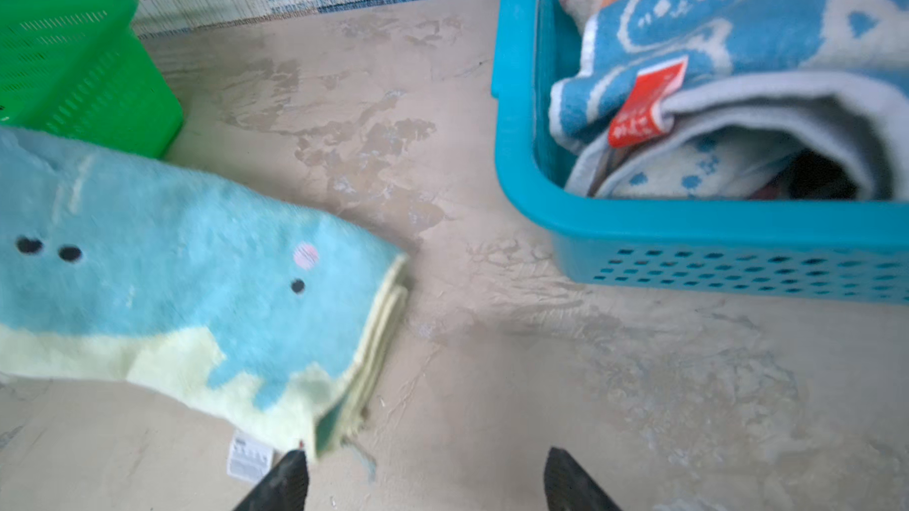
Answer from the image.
Input: Would the towel located at (134,271) be left of centre in a horizontally flipped copy of this image?
Output: no
Input: Which side of the orange tag located at (638,124) do I put my fingers on to slide it farther from the gripper, left or right, in the camera view?
Output: left
Input: If the gripper must move toward the orange tag located at (638,124), should it shift left or right in this view?
Output: right
